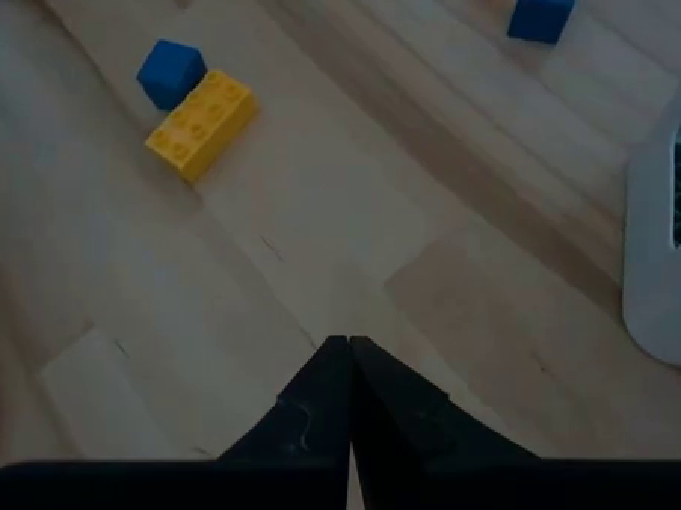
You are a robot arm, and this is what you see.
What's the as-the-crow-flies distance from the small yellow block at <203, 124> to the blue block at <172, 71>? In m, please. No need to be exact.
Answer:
0.04 meters
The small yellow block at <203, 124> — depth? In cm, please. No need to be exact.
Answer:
28 centimeters
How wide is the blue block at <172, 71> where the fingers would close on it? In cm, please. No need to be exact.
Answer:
4 centimeters
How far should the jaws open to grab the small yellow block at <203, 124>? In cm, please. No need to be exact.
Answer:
4 centimeters
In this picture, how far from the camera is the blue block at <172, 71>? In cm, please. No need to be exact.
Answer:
29 centimeters
